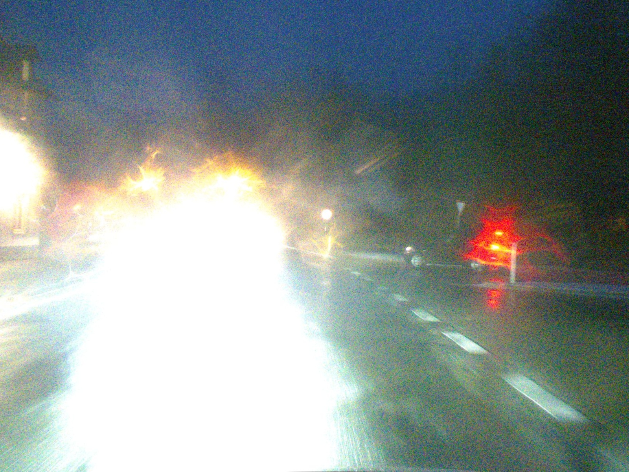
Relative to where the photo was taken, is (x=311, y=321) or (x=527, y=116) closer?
(x=311, y=321)

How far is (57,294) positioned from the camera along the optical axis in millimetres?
15261

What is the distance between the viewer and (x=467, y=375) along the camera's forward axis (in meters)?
6.81

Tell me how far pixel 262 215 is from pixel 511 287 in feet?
171

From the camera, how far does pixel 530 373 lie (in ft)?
22.0

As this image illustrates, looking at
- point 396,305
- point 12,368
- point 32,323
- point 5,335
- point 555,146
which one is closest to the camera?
point 12,368

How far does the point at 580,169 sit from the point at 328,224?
17009 mm

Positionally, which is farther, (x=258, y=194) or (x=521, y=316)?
(x=258, y=194)

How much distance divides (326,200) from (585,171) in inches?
676

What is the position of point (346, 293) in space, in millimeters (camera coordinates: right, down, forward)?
(2274, 3878, 44834)

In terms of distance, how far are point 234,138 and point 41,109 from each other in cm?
2126

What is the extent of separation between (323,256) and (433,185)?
1543 centimetres

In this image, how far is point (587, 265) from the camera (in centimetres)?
3125

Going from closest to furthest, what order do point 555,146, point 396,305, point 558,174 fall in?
point 396,305
point 555,146
point 558,174

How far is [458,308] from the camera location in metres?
12.8

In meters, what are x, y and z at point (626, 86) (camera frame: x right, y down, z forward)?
(13.82, -6.28, 27.55)

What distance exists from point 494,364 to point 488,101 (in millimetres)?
33800

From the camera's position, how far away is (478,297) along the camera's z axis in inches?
599

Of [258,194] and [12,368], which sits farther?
[258,194]

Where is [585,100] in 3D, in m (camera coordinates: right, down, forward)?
(13.51, -6.45, 31.09)

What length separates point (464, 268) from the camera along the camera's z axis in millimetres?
29280

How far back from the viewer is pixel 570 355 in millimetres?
8107

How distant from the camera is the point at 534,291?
18.1 meters
